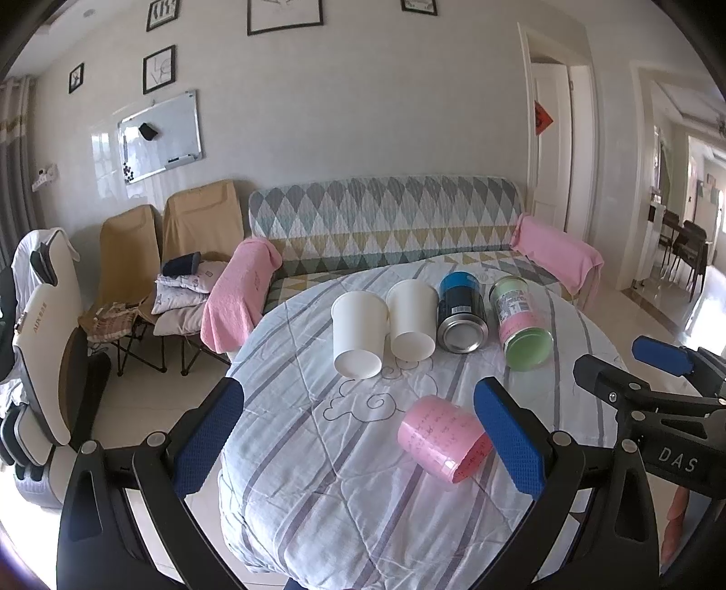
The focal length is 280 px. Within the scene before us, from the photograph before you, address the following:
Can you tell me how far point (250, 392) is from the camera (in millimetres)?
287

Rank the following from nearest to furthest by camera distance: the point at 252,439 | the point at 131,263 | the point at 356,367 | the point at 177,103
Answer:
the point at 252,439, the point at 356,367, the point at 177,103, the point at 131,263

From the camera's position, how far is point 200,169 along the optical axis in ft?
4.051

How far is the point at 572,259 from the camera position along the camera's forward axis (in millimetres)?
1058

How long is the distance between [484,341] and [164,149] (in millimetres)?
1720

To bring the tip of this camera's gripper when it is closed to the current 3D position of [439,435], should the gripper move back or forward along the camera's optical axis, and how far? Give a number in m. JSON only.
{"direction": "forward", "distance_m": 0.051}

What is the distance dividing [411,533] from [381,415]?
0.123 m

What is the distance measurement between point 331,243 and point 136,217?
1218mm

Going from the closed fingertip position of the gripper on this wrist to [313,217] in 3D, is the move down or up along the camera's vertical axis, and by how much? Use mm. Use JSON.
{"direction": "up", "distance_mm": 435}

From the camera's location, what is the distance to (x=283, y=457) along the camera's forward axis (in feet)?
0.714

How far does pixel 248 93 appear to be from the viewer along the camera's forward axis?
108.0 cm

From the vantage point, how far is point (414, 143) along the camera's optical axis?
1341 millimetres

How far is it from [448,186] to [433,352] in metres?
1.312

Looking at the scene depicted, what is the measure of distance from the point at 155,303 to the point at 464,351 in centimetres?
133.4

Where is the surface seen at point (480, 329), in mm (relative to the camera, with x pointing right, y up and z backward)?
(143, -34, -303)

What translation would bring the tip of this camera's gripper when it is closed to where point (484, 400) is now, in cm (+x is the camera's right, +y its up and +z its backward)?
(5.1, -0.5, 3.2)

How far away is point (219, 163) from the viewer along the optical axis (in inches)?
49.01

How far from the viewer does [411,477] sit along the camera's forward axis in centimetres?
19.5

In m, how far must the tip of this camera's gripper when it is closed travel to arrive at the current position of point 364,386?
0.173

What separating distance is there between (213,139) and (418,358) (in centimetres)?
151.2

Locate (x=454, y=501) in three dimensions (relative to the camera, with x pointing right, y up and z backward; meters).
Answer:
(0.077, -0.160, -0.169)

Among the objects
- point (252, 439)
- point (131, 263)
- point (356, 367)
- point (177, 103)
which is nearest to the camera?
point (252, 439)

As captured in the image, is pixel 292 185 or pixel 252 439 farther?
pixel 292 185

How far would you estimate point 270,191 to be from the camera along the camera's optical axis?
130.8cm

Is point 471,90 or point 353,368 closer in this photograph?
point 353,368

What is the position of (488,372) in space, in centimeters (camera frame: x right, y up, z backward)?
(15.2, -8.4, -29.2)

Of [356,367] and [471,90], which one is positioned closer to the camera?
[356,367]
